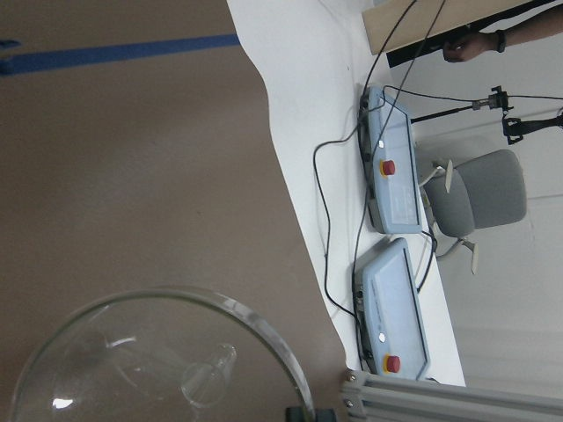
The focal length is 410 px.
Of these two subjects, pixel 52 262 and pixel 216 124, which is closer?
pixel 52 262

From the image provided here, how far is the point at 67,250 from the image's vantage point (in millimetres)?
227

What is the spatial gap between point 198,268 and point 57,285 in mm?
100

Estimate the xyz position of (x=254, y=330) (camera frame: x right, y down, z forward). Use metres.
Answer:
(-0.012, 0.055, 0.190)

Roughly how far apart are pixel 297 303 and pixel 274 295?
0.036 metres

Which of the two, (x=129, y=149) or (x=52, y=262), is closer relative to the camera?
(x=52, y=262)

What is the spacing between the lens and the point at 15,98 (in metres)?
0.214

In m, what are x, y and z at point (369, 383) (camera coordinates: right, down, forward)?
(0.093, 0.182, 0.434)

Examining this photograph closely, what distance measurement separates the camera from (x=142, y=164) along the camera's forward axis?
27.2 cm

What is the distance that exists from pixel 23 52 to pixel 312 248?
0.451 meters

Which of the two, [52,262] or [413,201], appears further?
[413,201]

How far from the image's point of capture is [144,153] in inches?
10.82

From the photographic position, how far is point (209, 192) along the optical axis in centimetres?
31.8

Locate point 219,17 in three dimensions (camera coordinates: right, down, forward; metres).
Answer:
(-0.053, -0.168, 0.350)

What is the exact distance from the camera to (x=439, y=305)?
3.436 feet

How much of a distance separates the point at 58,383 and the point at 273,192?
0.757ft

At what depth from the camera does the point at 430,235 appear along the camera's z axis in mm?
1041

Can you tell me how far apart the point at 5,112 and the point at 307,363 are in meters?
0.318

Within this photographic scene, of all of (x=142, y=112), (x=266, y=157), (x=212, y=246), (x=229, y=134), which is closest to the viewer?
(x=142, y=112)

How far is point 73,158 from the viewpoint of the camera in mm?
235

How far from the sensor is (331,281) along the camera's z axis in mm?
638

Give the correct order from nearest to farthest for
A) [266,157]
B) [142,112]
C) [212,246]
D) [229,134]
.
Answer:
[142,112]
[212,246]
[229,134]
[266,157]

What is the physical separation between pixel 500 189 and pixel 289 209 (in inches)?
69.57
